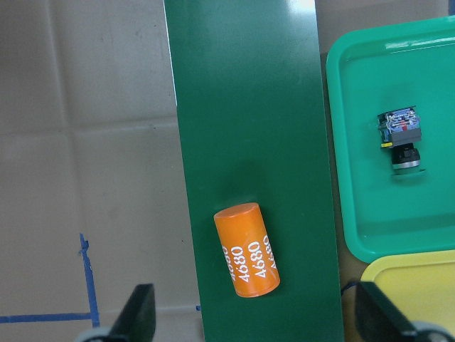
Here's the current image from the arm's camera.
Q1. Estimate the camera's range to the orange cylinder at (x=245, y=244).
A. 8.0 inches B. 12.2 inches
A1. B

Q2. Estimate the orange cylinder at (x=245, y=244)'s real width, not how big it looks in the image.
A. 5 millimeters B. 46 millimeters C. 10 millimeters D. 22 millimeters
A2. B

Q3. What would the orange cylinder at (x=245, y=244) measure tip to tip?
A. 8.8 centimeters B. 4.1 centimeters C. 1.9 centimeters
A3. A

